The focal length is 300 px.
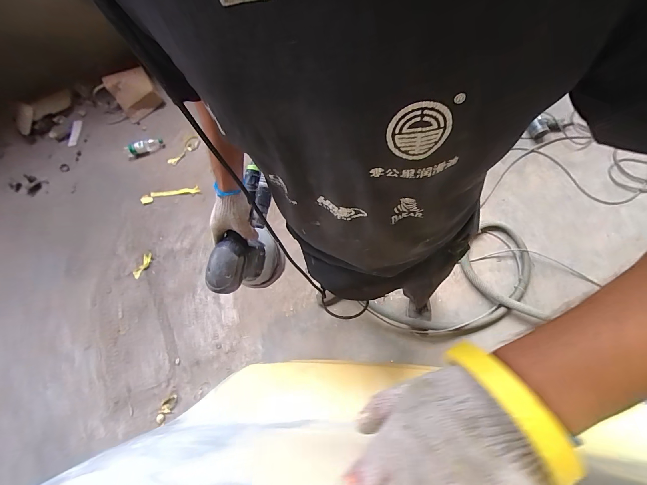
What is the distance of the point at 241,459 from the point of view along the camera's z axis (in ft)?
0.805

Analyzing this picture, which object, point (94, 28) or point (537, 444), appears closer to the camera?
point (537, 444)

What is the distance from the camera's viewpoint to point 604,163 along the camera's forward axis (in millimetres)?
907

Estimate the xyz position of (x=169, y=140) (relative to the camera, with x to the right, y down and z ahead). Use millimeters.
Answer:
(-711, -474, 1381)

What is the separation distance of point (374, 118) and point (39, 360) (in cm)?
162.5

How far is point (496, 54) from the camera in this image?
0.165 metres

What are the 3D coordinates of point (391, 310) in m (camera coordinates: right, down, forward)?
(0.244, 0.244, 1.070)

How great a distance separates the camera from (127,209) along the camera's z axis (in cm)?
129.3

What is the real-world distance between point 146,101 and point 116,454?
154.4cm

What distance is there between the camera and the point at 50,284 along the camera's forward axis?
4.394 ft

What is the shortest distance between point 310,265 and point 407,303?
65.7 cm

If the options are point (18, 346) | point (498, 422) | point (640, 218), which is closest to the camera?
point (498, 422)

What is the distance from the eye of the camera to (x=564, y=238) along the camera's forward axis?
0.944 m

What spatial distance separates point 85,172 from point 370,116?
5.316 ft

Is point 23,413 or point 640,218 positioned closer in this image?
point 640,218

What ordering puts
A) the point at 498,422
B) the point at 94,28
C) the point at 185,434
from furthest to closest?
the point at 94,28, the point at 185,434, the point at 498,422

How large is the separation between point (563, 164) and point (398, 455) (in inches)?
44.24

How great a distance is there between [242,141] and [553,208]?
1077mm

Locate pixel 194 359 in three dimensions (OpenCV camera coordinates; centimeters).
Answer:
(-47.6, 43.4, 110.5)

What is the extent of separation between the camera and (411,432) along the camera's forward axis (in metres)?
0.183

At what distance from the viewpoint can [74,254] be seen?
4.148 feet

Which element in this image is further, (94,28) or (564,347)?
(94,28)

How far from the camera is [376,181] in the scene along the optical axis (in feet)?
0.771
